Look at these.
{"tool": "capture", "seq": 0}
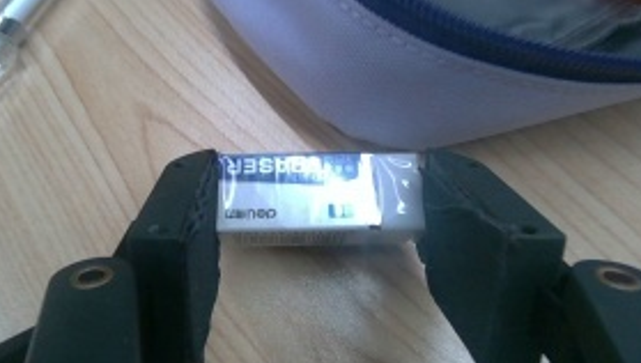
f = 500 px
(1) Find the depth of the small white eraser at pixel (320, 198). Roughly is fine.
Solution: 9 centimetres
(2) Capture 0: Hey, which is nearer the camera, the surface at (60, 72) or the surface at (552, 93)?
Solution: the surface at (552, 93)
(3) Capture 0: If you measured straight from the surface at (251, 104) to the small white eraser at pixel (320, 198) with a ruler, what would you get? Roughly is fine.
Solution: 5 centimetres
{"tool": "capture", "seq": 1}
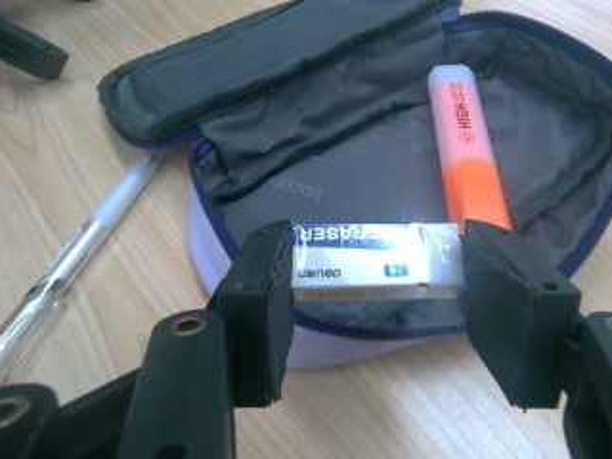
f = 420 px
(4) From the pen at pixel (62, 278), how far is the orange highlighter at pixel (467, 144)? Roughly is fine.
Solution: 19 centimetres
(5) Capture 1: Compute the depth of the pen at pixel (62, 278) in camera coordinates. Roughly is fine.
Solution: 19 centimetres
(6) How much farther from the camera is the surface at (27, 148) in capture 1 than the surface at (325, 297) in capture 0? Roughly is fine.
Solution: 13 centimetres
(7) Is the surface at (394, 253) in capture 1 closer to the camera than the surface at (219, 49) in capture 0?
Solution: yes
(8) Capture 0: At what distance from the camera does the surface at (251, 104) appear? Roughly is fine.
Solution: 13 centimetres
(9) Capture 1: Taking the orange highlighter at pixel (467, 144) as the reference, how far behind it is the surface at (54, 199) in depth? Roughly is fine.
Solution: 3 centimetres
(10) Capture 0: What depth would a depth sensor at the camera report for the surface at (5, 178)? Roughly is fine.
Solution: 12 centimetres
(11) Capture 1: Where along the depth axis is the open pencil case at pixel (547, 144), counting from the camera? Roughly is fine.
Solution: 20 centimetres
